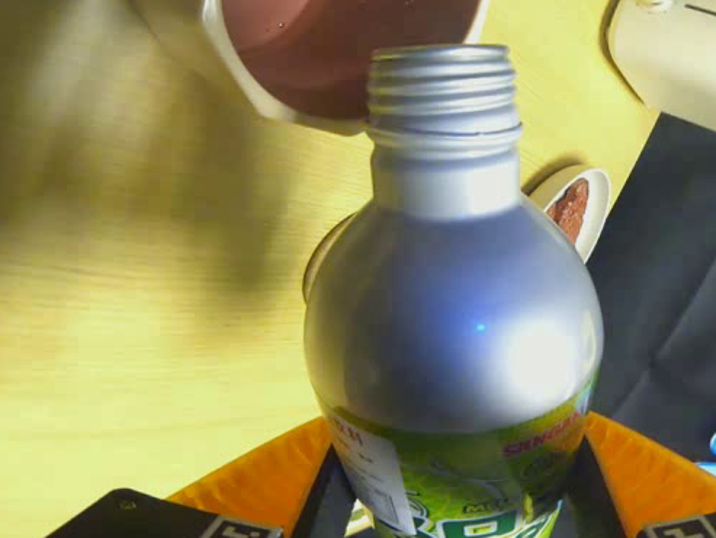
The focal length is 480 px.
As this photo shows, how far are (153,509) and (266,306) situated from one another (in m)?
0.229

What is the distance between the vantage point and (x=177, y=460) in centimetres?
33.4

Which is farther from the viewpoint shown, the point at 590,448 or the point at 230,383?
the point at 230,383

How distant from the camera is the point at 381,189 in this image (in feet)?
0.286

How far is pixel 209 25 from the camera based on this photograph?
0.099 m

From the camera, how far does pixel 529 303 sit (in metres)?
0.079

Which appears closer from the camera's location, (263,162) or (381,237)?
(381,237)

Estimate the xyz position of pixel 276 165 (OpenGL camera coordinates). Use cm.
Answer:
(-4.7, 6.4, -25.7)

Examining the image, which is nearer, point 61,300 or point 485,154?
point 485,154

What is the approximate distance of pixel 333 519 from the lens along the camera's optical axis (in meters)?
0.109

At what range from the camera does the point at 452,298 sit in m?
0.078

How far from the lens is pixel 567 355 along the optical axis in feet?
0.267

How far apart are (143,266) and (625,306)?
646 mm

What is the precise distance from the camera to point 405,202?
83 mm

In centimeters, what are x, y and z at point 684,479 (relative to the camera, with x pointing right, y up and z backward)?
(7.4, -6.2, -8.5)

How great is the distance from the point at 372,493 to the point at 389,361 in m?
0.055

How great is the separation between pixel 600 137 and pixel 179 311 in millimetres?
480

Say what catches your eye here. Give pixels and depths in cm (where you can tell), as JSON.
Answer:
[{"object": "white toaster", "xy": [706, 47], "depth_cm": 27.0}, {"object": "round yellow table", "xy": [31, 266]}, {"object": "silver metal bottle", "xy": [450, 294], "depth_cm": 7.8}, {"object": "small round coaster", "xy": [572, 204], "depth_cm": 46.4}]
